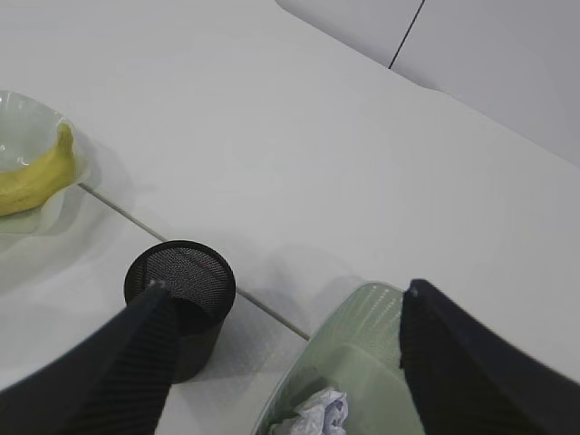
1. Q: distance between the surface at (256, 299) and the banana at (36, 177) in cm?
Around 24.9 cm.
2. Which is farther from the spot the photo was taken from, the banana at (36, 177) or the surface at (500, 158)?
The surface at (500, 158) sits farther back.
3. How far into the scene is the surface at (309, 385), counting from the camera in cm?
41.9 cm or so.
